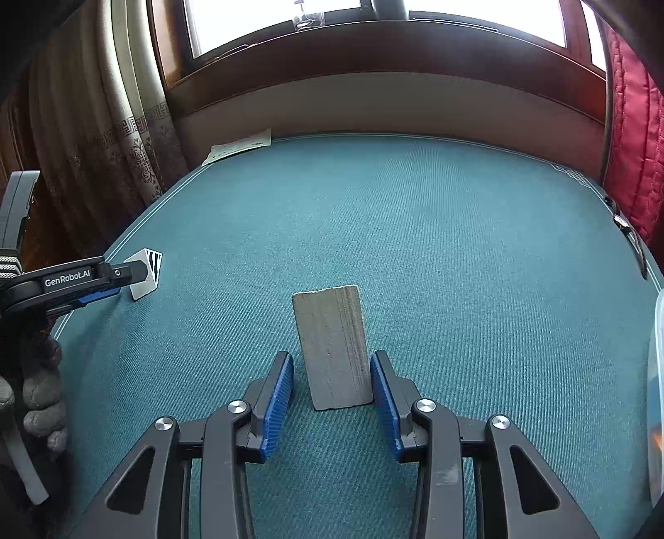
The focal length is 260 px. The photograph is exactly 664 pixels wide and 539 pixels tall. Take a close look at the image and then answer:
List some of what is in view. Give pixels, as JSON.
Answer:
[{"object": "red quilted curtain", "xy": [635, 137]}, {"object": "clear plastic container", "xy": [657, 373]}]

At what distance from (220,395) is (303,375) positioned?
5.1 cm

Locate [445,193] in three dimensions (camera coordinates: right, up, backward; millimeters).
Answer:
(114, 101, -230)

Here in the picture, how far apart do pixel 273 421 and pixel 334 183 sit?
251 millimetres

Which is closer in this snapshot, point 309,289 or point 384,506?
point 384,506

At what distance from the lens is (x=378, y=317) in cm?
14.8

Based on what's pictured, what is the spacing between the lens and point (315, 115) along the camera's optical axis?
1.411ft

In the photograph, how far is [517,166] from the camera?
0.270 metres

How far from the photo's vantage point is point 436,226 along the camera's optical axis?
0.646 feet

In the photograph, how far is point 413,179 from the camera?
0.836 feet

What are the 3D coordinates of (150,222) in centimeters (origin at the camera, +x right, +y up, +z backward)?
(-27.4, 10.4, -30.0)

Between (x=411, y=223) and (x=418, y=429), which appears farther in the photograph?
(x=411, y=223)

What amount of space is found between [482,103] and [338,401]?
0.512 metres

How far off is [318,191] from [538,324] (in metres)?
0.236

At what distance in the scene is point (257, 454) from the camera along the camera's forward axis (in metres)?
0.062

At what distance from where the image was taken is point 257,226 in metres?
0.231

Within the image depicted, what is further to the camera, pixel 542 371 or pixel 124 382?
pixel 124 382

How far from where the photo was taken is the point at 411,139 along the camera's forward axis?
35.1 cm
